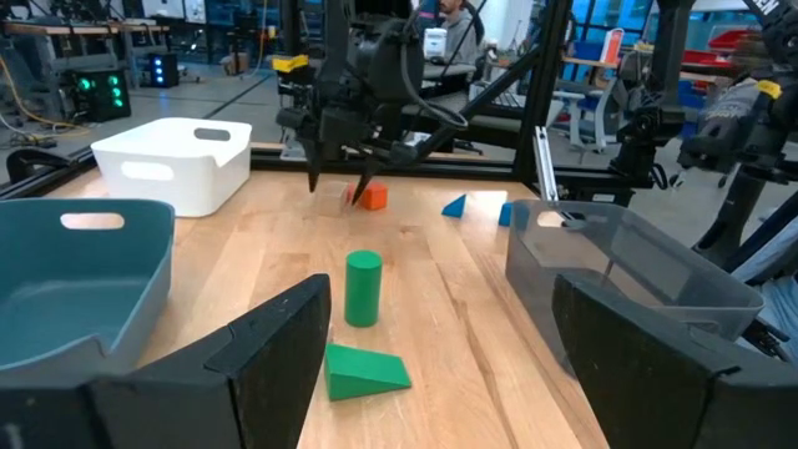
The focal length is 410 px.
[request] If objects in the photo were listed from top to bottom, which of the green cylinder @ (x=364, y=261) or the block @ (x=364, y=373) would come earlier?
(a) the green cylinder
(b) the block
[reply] (a)
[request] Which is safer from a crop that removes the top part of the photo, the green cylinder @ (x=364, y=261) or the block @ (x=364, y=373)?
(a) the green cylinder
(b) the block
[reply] (b)
